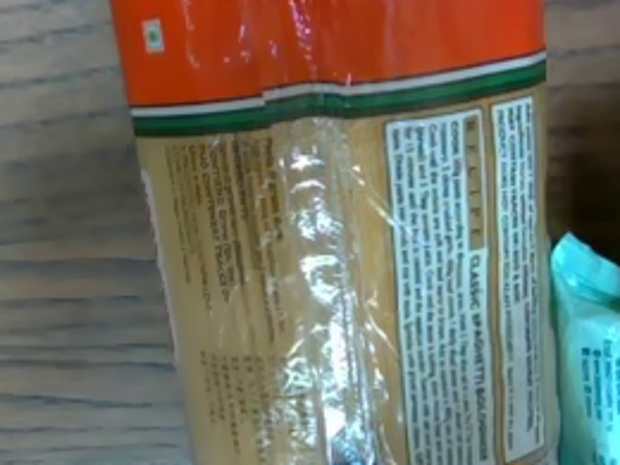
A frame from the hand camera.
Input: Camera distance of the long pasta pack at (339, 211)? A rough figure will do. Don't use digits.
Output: One hundred forty-one millimetres.
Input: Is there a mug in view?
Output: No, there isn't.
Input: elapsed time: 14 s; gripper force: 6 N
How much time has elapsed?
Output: 14 s
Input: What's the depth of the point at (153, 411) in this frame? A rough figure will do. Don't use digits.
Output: One hundred eighty-six millimetres.
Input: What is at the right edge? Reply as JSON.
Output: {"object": "light teal packet"}
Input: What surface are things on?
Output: They are on a brownish-grey surface with a wood grain pattern.
